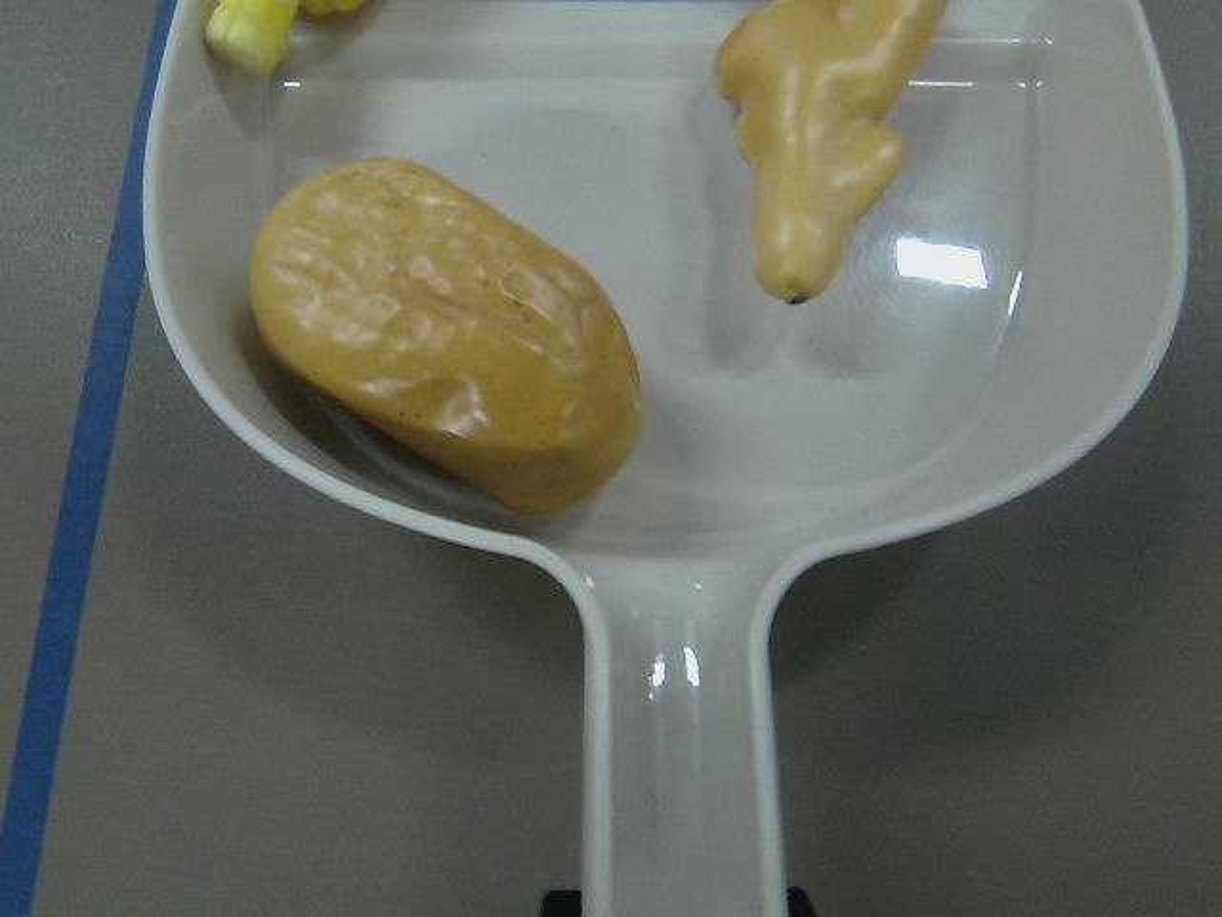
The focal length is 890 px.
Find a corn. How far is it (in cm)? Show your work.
Position in the image: (249, 29)
Endpoints: (205, 38), (287, 38)
Size in pixels = 287 − 205 = 82 px
True size ≈ 1.8 cm
Depth = focal length × true size ÷ size in pixels = 890 × 1.8 ÷ 82 = 19.5 cm
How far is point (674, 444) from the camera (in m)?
0.214
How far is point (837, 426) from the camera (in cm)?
21.4
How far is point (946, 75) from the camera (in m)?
0.235
